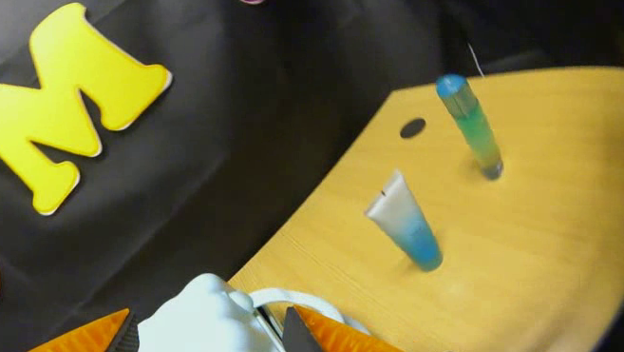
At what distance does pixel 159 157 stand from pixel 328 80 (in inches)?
12.93

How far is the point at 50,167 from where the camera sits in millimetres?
332

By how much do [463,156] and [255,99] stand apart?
328mm

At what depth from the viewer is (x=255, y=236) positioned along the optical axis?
49.6cm

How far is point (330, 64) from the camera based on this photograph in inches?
20.54

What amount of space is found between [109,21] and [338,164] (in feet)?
1.606

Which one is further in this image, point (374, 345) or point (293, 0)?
point (293, 0)

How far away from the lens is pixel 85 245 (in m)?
0.365

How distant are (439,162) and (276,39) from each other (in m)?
0.338

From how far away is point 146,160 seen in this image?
39.6 centimetres

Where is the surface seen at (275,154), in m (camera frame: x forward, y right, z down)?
(0.489, -0.058, -0.039)

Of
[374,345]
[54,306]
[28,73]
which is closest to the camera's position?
[374,345]

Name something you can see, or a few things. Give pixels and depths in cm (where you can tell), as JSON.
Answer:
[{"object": "squeeze tube", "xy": [406, 222], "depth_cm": 24.0}, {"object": "wooden worktop", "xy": [538, 239]}, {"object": "slim bottle", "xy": [468, 125], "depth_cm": 26.7}]

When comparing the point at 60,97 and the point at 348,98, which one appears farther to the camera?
the point at 348,98

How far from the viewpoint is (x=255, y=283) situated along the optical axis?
44.0 cm

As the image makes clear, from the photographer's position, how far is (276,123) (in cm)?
48.3

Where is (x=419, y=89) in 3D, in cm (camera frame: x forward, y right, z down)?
(58.5, 23.6, -19.7)

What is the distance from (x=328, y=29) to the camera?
51.5 centimetres
